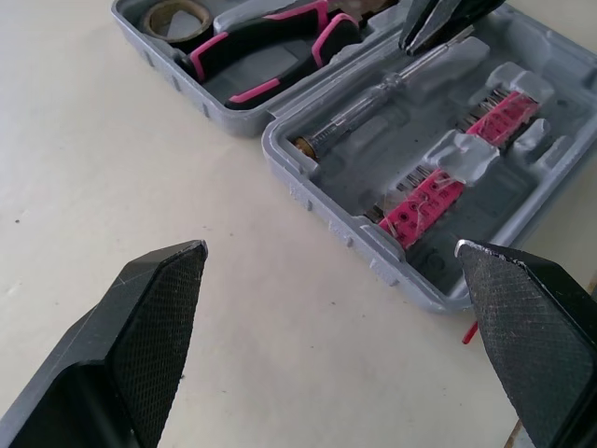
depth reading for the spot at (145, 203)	174mm
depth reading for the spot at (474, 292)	95mm
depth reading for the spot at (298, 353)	150mm
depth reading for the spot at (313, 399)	143mm
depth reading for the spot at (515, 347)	77mm
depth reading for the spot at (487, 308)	88mm
